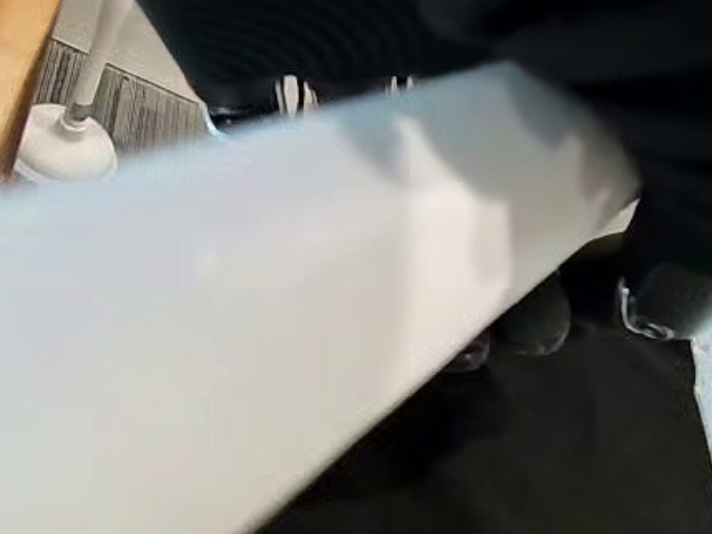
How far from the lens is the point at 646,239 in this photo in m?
0.083

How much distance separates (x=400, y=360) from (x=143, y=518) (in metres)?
0.030

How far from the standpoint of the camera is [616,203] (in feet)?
0.254

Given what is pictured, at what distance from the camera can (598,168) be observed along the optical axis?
0.238 feet

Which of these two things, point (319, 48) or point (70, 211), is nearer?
point (70, 211)

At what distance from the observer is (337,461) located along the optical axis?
131mm

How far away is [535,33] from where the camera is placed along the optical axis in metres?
0.052

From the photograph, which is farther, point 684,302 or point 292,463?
point 684,302

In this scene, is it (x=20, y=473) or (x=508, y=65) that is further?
(x=508, y=65)

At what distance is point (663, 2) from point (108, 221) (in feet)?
0.170

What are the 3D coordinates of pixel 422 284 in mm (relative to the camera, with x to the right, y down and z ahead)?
(8, 2, 62)

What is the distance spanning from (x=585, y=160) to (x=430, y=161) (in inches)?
1.02

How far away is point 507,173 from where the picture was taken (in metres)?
0.066

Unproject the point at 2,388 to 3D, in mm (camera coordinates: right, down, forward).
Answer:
(-25, 9, 41)

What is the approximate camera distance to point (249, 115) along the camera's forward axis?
0.322 feet

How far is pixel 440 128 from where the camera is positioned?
6.2 cm

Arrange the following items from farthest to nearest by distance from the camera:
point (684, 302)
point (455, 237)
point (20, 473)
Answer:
point (684, 302)
point (455, 237)
point (20, 473)

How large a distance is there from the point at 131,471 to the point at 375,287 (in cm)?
2.9

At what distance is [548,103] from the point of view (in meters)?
0.068

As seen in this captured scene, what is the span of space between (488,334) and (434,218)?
58 mm

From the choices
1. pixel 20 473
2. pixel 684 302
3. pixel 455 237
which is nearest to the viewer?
pixel 20 473

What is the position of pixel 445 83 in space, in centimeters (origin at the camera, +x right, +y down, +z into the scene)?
(1.1, -2.2, 6.3)
